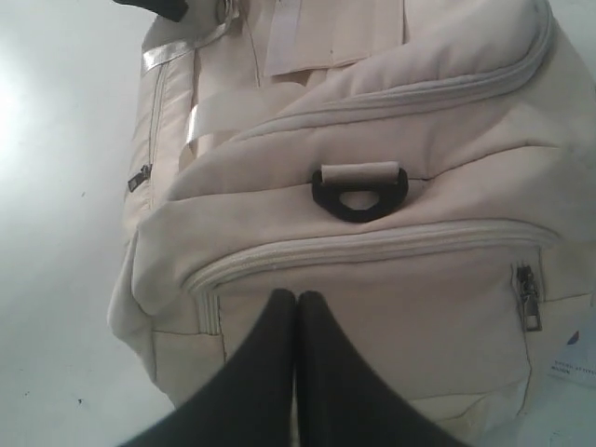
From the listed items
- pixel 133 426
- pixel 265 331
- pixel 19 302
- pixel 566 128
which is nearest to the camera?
pixel 265 331

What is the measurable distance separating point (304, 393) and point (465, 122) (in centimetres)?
20.2

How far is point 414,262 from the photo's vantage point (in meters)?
0.213

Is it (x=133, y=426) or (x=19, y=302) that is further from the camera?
(x=19, y=302)

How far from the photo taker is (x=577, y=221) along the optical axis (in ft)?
0.738

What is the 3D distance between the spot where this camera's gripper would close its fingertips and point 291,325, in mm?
25

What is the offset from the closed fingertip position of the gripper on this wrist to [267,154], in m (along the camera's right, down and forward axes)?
(-0.015, -0.058, 0.120)

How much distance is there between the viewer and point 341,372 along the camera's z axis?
80 mm

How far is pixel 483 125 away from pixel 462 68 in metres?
0.034

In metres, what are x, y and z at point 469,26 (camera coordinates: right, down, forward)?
(0.097, -0.099, 0.259)

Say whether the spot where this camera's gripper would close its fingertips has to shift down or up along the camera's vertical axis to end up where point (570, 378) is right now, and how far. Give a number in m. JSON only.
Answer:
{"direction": "down", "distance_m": 0.090}

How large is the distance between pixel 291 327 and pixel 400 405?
3.0 centimetres

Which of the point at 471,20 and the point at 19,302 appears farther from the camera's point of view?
the point at 19,302

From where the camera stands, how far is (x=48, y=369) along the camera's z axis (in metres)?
0.394

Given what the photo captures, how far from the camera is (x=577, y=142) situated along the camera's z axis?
0.229m

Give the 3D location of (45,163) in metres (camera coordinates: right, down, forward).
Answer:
(-0.291, -0.046, 0.536)

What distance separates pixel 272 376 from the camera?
0.253 feet

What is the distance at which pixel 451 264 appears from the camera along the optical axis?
0.710 feet

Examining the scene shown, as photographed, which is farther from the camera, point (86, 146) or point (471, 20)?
point (86, 146)

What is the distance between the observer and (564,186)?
0.725ft

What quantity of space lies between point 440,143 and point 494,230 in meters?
0.054

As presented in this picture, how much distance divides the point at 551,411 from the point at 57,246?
1.477 ft

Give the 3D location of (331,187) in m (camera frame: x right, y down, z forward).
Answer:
(0.017, -0.008, 0.234)

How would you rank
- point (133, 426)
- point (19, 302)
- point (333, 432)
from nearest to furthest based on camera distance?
point (333, 432), point (133, 426), point (19, 302)

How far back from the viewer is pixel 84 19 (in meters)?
0.698

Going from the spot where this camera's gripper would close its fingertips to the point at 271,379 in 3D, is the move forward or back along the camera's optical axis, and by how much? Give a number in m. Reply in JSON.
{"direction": "back", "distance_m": 0.044}
